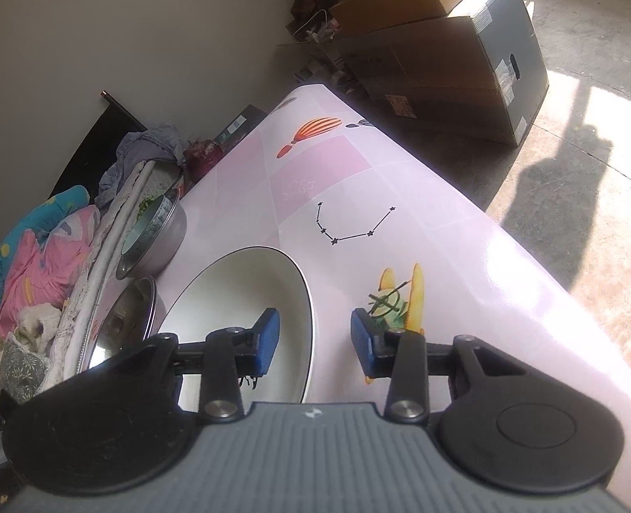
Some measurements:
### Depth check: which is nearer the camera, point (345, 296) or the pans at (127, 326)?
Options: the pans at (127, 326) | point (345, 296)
point (345, 296)

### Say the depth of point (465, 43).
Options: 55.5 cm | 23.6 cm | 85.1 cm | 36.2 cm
55.5 cm

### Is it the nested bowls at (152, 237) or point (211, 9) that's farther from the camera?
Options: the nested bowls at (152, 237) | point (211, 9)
point (211, 9)

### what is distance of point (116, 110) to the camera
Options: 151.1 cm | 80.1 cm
151.1 cm

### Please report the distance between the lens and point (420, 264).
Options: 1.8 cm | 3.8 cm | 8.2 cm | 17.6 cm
17.6 cm

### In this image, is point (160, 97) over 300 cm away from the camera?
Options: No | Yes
No

